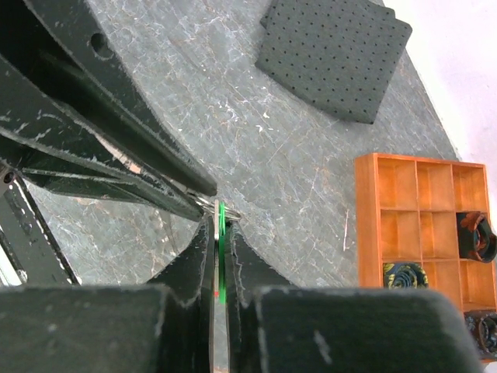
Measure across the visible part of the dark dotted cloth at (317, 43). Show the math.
Real size ≈ 23.7 cm
Opposite edges: (262, 20), (391, 75)
Apparent size = √((391 − 262)² + (75 − 20)²) = 140 px
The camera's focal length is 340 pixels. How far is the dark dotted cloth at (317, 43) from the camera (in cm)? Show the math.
Distance from the camera = focal length × real size ÷ apparent size = 340 × 23.7 ÷ 140 = 57.6 cm
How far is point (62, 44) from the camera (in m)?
0.108
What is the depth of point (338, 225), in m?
0.553
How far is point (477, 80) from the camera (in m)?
0.603
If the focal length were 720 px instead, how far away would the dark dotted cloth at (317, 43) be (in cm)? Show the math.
Distance from the camera = focal length × real size ÷ apparent size = 720 × 23.7 ÷ 140 = 121.9 cm
